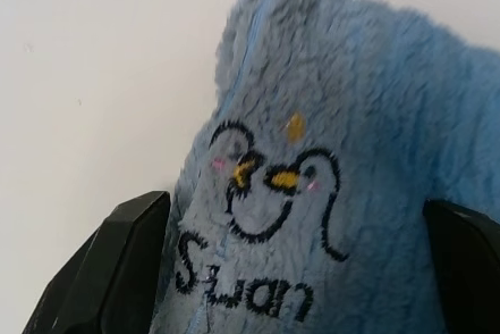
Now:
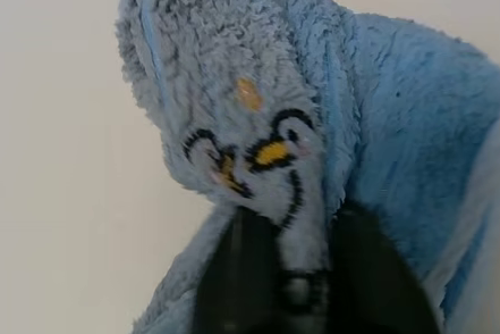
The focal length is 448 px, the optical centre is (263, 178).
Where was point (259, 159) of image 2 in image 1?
moved
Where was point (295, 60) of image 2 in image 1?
moved
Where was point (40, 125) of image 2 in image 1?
out of view
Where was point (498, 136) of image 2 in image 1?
moved
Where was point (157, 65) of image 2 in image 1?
moved
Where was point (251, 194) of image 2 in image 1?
moved
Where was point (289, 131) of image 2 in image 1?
moved
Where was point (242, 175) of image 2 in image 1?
moved
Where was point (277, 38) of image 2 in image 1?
moved
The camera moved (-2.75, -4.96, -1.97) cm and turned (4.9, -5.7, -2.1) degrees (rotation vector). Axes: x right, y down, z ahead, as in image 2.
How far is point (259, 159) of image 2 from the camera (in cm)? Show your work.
Match in image 1: it moved, so can't triangulate
Depth ~ 10.7 cm
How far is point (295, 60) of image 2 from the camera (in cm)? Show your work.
Match in image 1: it moved, so can't triangulate
Depth ~ 11.1 cm
